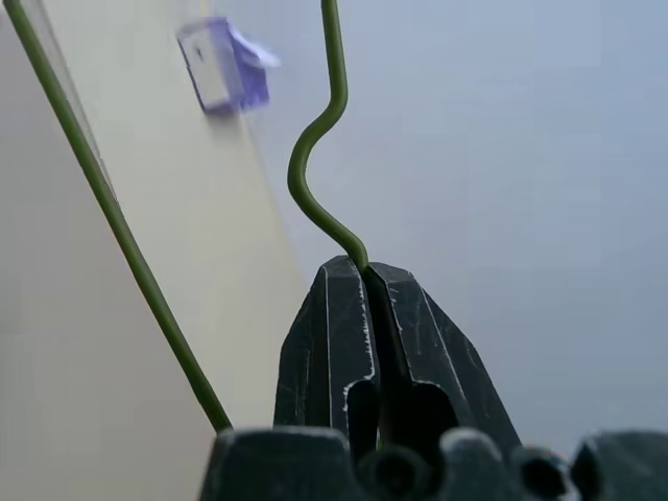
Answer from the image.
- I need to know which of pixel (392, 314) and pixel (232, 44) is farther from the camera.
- Pixel (232, 44).
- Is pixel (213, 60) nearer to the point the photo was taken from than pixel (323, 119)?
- No.
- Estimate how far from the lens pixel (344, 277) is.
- Around 7.8 centimeters.
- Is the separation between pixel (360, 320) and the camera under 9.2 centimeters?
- Yes.
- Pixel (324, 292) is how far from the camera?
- Around 7.4 centimeters.
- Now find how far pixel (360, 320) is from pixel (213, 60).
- Around 49.8 centimeters.
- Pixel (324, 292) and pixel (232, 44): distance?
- Around 48.9 centimeters.
